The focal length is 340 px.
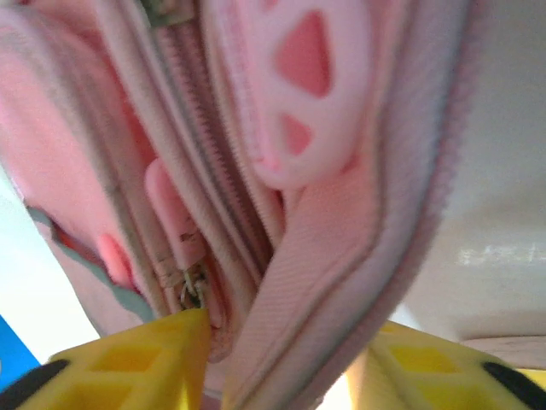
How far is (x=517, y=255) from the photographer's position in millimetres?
93

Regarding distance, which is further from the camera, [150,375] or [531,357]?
[531,357]

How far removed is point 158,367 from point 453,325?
106mm

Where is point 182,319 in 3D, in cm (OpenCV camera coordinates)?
(-2.2, 2.8, 8.3)

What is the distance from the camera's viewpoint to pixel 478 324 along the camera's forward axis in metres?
0.11

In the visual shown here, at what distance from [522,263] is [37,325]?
0.68 meters

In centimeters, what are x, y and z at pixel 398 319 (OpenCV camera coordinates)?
(5.3, 4.7, 13.8)

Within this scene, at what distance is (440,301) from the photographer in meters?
0.12

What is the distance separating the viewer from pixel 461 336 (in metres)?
0.12

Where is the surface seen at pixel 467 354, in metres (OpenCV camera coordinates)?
(0.039, 0.030, 0.067)

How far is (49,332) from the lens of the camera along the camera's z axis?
0.57 m

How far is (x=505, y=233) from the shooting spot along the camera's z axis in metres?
0.09

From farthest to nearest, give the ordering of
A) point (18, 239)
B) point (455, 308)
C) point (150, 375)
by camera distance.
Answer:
point (18, 239)
point (455, 308)
point (150, 375)

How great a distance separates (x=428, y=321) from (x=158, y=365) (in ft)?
0.34

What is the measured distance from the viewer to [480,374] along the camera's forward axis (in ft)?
0.20

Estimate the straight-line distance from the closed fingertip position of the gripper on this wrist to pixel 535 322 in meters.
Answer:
0.08

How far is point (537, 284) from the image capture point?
9.4cm

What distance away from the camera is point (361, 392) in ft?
0.24

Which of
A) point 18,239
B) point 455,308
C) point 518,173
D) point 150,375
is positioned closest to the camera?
point 150,375

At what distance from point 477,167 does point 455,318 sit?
0.06 meters

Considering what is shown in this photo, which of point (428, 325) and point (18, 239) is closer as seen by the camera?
point (428, 325)

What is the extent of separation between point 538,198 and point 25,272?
686mm

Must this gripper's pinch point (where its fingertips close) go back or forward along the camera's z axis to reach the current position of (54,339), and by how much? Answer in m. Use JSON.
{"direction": "forward", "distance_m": 0.477}

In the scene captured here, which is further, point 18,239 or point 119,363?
point 18,239

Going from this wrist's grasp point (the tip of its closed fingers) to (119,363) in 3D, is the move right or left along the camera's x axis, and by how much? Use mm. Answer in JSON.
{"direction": "left", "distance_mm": 33}

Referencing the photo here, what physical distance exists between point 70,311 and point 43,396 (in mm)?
647

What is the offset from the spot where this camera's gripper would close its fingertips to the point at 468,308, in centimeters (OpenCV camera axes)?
(6.6, 0.2, 1.9)
